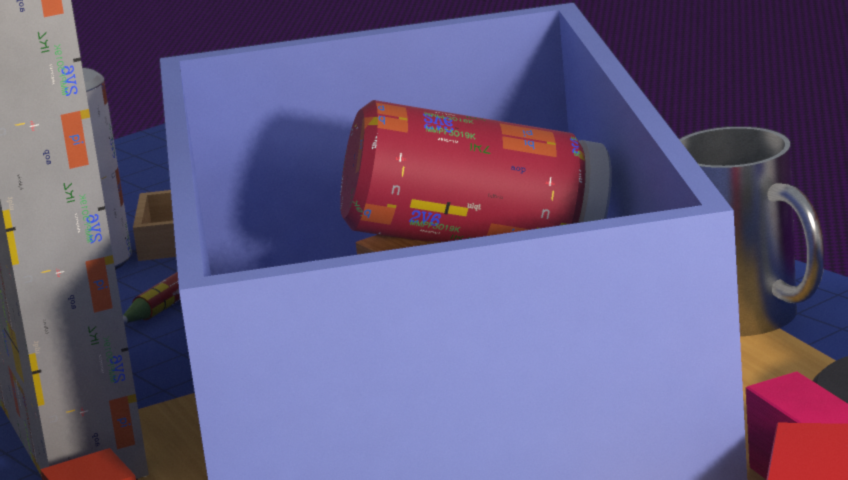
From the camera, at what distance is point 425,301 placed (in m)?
1.028

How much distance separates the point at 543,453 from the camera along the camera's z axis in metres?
1.065

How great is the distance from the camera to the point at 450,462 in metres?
1.059

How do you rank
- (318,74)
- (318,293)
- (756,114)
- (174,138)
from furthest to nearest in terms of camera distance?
(756,114) > (318,74) > (174,138) > (318,293)

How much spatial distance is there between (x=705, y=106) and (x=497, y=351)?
3369 millimetres

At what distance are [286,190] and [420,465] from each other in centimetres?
37.0

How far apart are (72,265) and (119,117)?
355.1 cm

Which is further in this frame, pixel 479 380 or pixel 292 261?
pixel 292 261

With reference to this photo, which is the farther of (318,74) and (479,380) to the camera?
(318,74)

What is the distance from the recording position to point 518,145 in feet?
3.973

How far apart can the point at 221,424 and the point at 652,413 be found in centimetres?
20.7

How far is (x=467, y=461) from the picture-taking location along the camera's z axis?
1061 mm

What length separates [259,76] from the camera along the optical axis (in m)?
1.361

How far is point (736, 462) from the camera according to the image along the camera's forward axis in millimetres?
1081

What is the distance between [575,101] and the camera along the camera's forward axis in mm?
1359

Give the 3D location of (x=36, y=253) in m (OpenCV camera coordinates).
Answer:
(-0.201, 0.007, 1.148)

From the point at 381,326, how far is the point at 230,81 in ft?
1.220

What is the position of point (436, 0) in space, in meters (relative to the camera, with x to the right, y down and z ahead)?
(0.030, -0.571, 5.270)

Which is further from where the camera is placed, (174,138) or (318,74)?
(318,74)

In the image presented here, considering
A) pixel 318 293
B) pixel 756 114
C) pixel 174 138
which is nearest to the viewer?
pixel 318 293

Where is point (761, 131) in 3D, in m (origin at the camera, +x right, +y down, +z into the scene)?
(0.201, -0.065, 1.318)

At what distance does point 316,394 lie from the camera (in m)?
1.037

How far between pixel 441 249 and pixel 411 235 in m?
0.194
